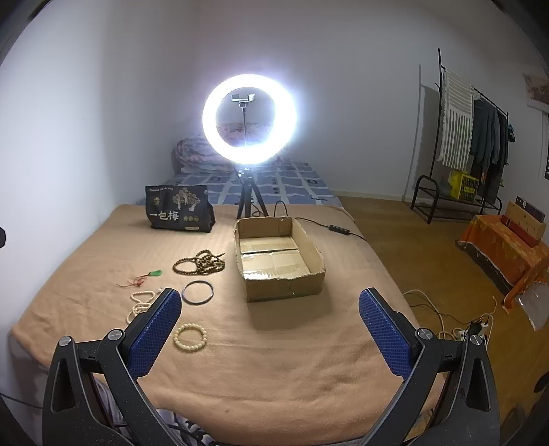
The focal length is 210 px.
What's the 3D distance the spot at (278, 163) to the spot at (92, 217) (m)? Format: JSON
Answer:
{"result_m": 1.159}
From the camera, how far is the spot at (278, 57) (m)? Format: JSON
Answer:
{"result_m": 1.355}
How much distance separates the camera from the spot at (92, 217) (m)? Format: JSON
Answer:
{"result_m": 0.606}
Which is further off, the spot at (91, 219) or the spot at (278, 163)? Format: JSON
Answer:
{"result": "spot at (278, 163)"}
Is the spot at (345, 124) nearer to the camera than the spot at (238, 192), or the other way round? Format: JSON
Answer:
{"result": "spot at (238, 192)"}
